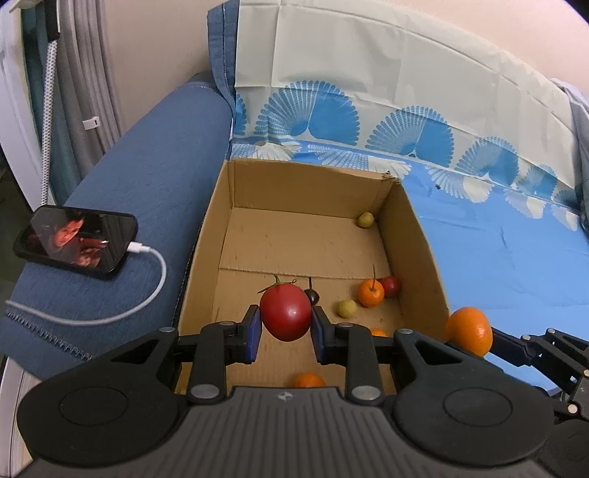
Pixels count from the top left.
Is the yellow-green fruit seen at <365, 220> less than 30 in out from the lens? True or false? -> True.
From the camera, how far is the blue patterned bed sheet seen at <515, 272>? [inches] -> I'd estimate 18.3 in.
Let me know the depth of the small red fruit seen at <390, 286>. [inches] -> I'd say 14.6 in.
